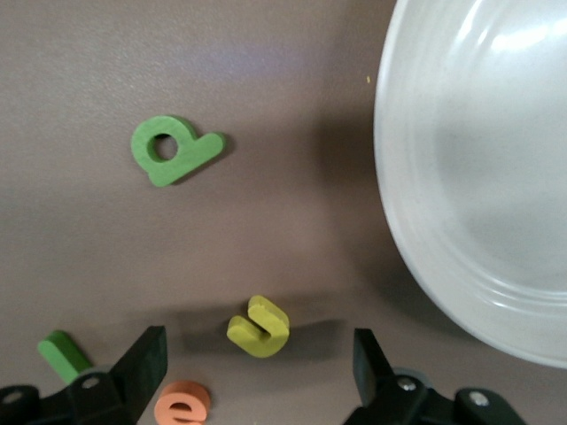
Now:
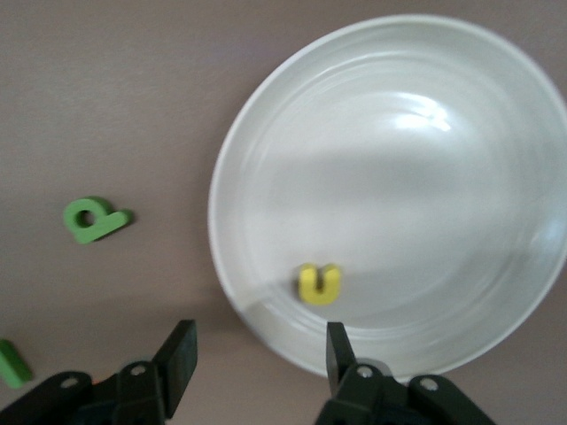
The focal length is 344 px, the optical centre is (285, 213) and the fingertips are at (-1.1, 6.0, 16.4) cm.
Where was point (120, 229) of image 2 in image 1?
[212, 163]
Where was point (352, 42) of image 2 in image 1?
out of view
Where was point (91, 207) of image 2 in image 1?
[172, 129]
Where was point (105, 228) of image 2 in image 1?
[193, 161]
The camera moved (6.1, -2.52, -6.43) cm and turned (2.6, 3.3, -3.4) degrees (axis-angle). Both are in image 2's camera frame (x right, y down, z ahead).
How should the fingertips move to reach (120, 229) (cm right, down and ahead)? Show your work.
In image 1: (212, 163)
Lens distortion: small
Corrected for the turn = (212, 163) rotated by (-2.6, -3.3, 3.4) degrees = (194, 173)
Disparity in x = 194 - 120 = 74 px
Pixels from centre = 194 - 285 = -91 px
Depth = (focal length * move right - pixels from centre * move ahead) / disparity = (344 * 6.1 - (-91) * (-6.43)) / 74 = (2098.4 - 585.13) / 74 = 1513.27 / 74 = 20.4 cm
Right of the camera = (x - centre x) * depth / focal length = (120 - 285) * 20.4 / 344 = -9.8 cm
Down from the camera = (y - centre y) * depth / focal length = (229 - 213) * 20.4 / 344 = 0.9 cm
Offset = (right, down, depth) - fingertips = (-9.8, 0.9, 20.4) - (-1.1, 6.0, 16.4) = (-8.7, -5.1, 4.0) cm
Between the fingers? no
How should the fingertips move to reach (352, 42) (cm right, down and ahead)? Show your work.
In image 1: out of view, so can't triangulate
Depth: about 16.3 cm
Right of the camera = (x - centre x) * depth / focal length = (352 - 285) * 16.3 / 344 = 3.2 cm
Down from the camera = (y - centre y) * depth / focal length = (42 - 213) * 16.3 / 344 = -8.1 cm
Offset = (right, down, depth) - fingertips = (3.2, -8.1, 16.3) - (-1.1, 6.0, 16.4) = (4.3, -14.1, -0.1) cm
Between the fingers? no
